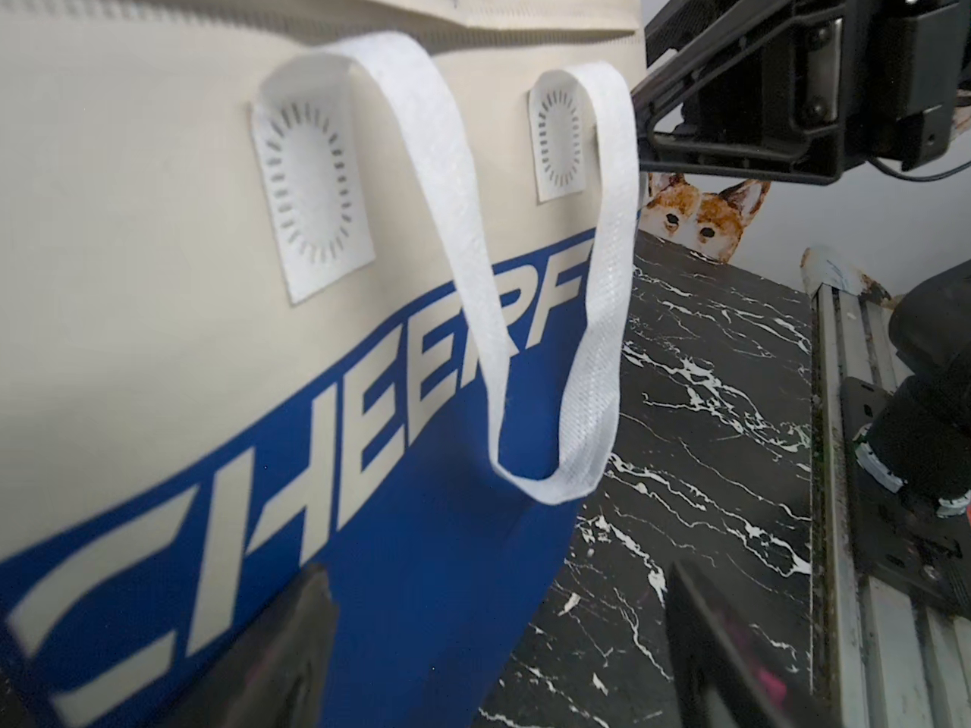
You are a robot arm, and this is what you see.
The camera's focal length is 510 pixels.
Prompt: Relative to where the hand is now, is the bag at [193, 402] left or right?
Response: Left, as far as I can tell.

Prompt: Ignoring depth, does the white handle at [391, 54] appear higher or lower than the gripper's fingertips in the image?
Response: In the image, the white handle at [391, 54] appears higher than the gripper's fingertips.

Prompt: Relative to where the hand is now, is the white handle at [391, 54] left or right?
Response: Left, as far as I can tell.

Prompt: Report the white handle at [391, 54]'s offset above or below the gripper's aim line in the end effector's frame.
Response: It's 0.084 metres up in the gripper's frame.

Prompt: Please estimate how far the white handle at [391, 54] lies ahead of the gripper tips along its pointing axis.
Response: The white handle at [391, 54] is 0.031 metres ahead.

